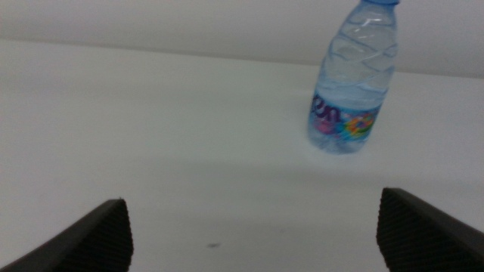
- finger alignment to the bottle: right: 4 inches, up: 1 inch
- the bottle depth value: 12 inches
